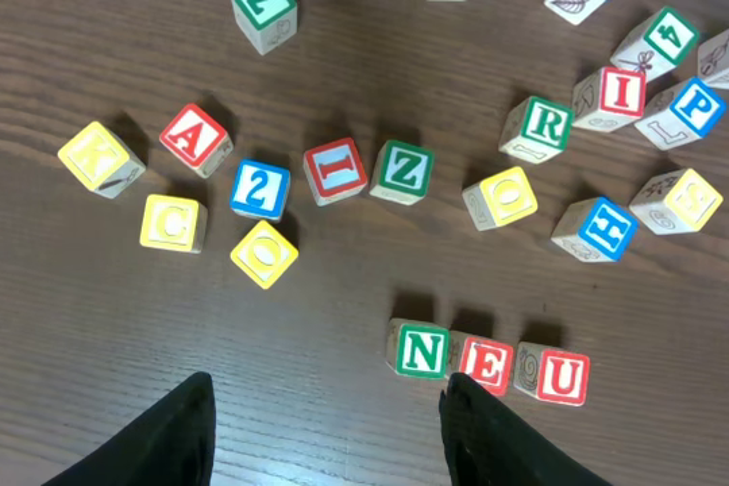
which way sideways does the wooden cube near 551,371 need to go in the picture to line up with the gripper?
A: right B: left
B
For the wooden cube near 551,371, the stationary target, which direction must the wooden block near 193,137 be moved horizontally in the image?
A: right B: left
A
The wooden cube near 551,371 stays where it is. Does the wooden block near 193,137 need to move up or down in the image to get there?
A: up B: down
B
